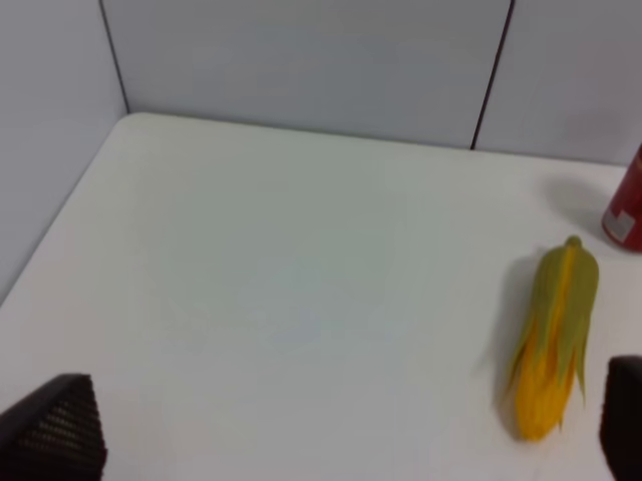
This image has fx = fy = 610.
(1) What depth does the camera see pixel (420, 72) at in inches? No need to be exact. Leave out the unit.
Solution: 23
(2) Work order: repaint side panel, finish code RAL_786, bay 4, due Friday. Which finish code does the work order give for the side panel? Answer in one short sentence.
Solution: The finish code for the side panel is RAL_786.
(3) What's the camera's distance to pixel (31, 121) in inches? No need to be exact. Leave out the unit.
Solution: 19
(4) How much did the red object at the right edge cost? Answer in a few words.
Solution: Can't tell from the photo
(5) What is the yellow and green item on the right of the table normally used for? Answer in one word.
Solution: Eating
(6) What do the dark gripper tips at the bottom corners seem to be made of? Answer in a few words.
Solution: Black rubber or plastic
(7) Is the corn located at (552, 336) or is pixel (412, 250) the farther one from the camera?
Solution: pixel (412, 250)
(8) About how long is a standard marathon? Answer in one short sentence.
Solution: A standard marathon is about 42.2 kilometres long.
